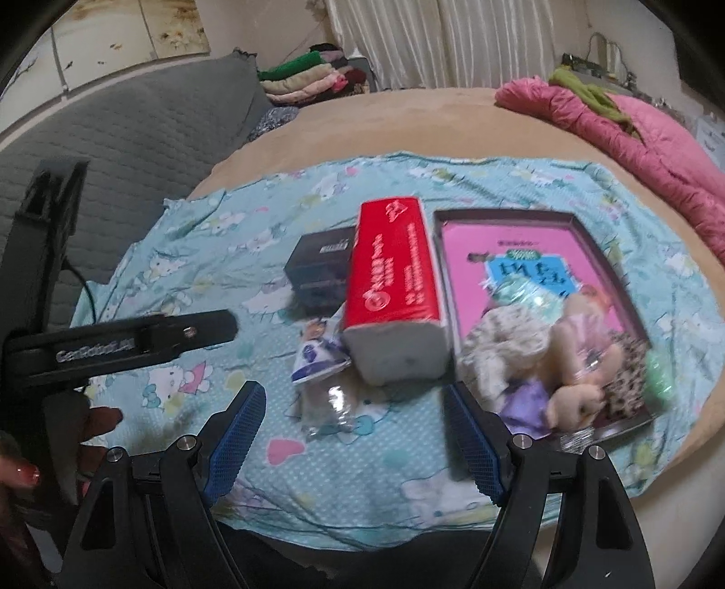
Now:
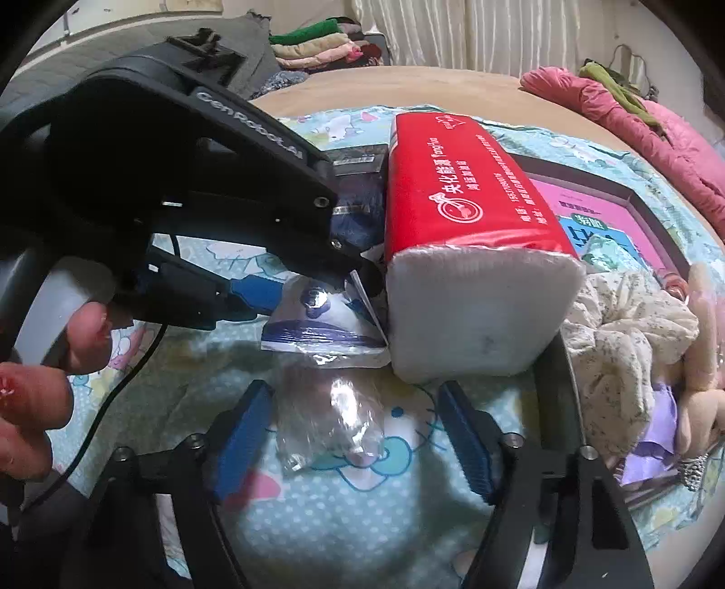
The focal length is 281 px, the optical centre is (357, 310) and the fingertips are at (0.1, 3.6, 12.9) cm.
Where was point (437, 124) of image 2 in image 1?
[385, 216]
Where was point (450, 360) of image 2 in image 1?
[391, 373]
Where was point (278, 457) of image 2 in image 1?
[302, 430]
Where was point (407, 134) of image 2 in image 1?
[363, 230]
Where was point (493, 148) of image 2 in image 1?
[417, 237]
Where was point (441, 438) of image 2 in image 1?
[392, 416]
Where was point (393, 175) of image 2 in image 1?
[351, 271]
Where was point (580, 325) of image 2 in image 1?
[476, 346]
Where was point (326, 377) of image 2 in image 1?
[326, 387]
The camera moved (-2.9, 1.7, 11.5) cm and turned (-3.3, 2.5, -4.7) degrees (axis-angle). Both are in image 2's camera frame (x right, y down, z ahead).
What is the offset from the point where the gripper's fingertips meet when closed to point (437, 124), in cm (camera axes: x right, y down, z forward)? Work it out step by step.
Same point in image 1: (385, 216)
Lens distortion: too large to triangulate
Depth by eye: about 15.6 cm
Right of the camera: about 5.5 cm
Down from the camera: about -12.8 cm
From the fingertips = (right, down, depth) - fingertips = (5.5, -12.8, 15.6) - (0.1, 3.6, 12.9) = (5.4, -16.4, 2.7) cm
Between the fingers? no
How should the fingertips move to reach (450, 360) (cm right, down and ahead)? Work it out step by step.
Same point in image 1: (391, 373)
Lens distortion: small
With the camera's turn undone = (391, 373) rotated by (3.3, -2.5, 4.7) degrees = (374, 358)
Parallax in x = 374 - 450 = -76 px
Pixels from centre = 374 - 357 = 17 px
Depth = (focal length * move right - pixels from centre * move ahead) / parallax = (281 * (-2.9) - 17 * 11.5) / (-76) = (-814.9 - 195.5) / (-76) = -1010.4 / (-76) = 13.3 cm
Right of the camera: about 4.6 cm
Down from the camera: about 2.5 cm
From the fingertips = (right, down, depth) - fingertips = (4.6, 2.5, 13.3) - (0.1, 3.6, 12.9) = (4.5, -1.1, 0.4) cm
Between the fingers? maybe
